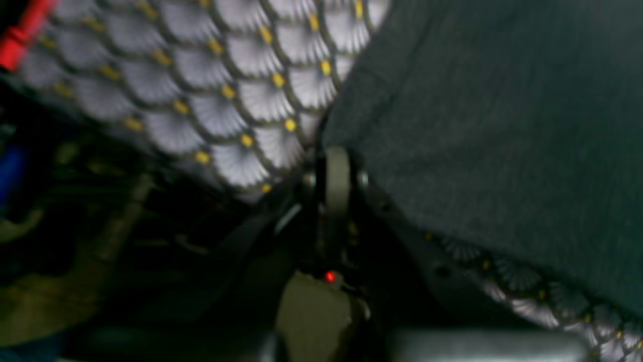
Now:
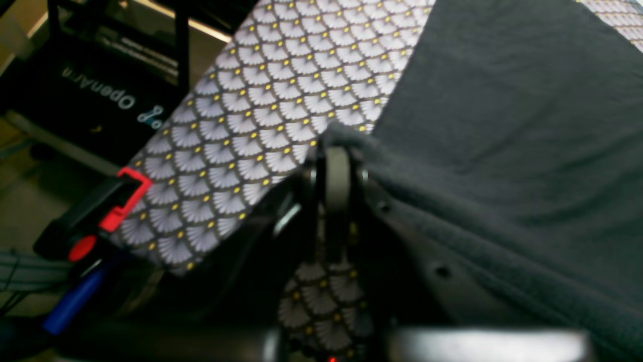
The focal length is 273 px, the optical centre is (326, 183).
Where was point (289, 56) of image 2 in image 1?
out of view
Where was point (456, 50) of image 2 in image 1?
out of view
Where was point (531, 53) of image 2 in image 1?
out of view
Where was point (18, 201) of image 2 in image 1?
out of view
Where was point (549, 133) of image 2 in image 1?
out of view
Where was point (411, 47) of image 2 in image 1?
out of view
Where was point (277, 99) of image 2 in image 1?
out of view
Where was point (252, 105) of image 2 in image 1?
out of view
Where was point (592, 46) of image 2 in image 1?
out of view
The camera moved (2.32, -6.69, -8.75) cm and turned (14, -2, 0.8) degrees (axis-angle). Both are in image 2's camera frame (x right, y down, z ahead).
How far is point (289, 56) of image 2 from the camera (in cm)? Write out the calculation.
Match in image 1: out of view, so can't triangulate
Estimated depth ≈ 32.1 cm
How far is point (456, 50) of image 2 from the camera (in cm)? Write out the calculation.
Match in image 1: out of view, so can't triangulate
Estimated depth ≈ 33.5 cm
